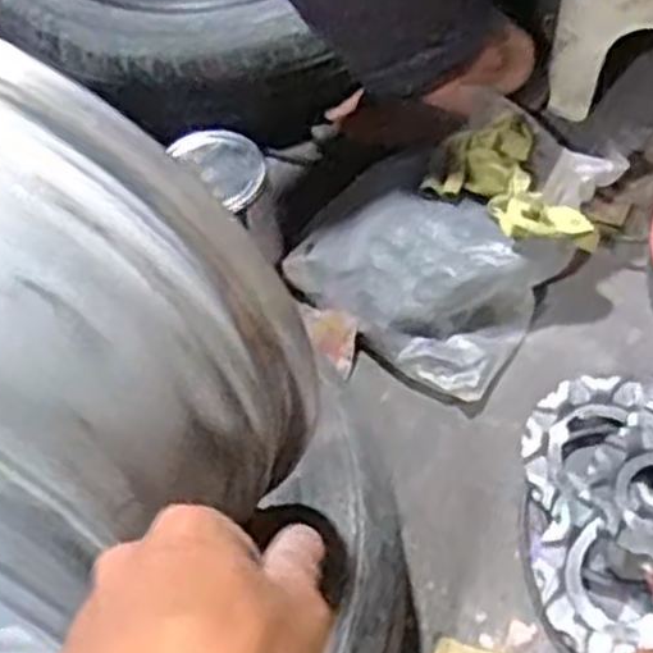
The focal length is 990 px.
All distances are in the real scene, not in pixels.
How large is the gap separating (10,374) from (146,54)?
2.025 feet

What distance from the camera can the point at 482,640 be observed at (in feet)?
2.58

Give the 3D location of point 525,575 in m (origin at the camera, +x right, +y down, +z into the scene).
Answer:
(0.161, 0.199, 0.806)

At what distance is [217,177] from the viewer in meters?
0.90

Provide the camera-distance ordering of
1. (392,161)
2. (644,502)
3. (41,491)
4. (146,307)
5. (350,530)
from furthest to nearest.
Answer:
(392,161) → (644,502) → (350,530) → (146,307) → (41,491)

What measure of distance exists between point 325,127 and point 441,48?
0.17 meters

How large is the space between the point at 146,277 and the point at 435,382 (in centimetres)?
44.5

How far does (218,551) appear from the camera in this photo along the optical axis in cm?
31.6

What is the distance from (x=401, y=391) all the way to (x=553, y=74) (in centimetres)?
39.2

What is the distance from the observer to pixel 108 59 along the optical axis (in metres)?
1.02

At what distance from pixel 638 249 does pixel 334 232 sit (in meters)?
0.29

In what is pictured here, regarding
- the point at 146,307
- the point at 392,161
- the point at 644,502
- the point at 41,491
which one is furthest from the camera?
the point at 392,161

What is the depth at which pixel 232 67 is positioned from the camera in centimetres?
98.8

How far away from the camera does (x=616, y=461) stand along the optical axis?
30.99 inches

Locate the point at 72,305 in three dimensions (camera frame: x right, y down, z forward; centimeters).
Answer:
(-11.3, -1.1, 47.1)

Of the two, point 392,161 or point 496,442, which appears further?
point 392,161

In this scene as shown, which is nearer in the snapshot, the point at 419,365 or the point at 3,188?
the point at 3,188

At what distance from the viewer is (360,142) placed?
105.6 cm

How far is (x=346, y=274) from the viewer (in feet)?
3.04

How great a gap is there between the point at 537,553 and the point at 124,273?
463mm

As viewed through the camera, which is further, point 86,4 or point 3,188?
point 86,4

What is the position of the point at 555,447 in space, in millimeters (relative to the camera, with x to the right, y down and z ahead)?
(206, 109, 888)

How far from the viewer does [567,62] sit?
1.00 m
